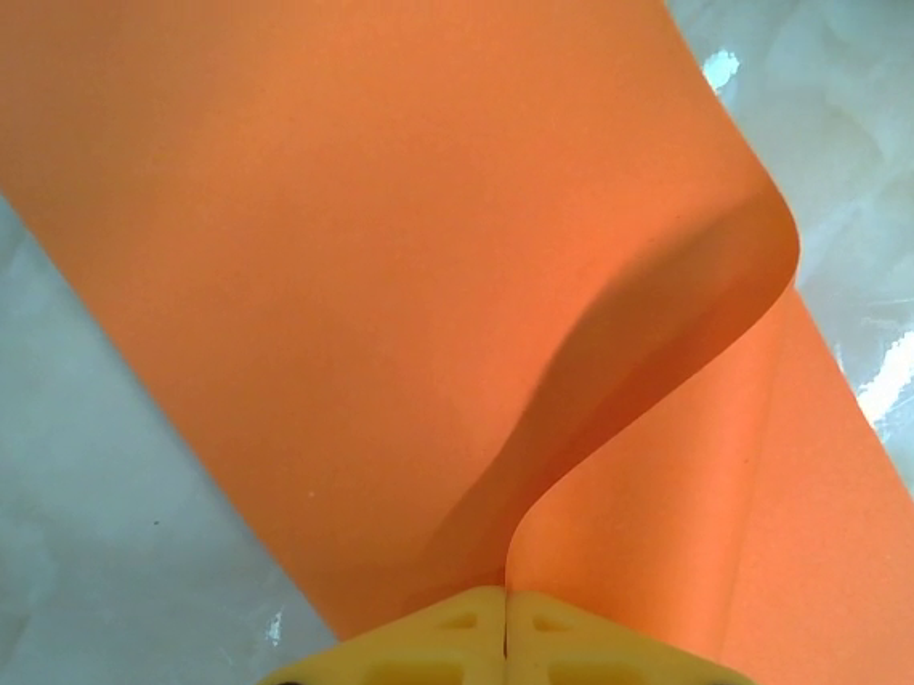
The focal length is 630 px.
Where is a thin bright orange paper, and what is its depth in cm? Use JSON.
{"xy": [443, 263], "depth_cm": 9.7}
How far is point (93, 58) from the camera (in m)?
0.089
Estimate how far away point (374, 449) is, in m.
0.099
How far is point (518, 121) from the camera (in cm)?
9.6
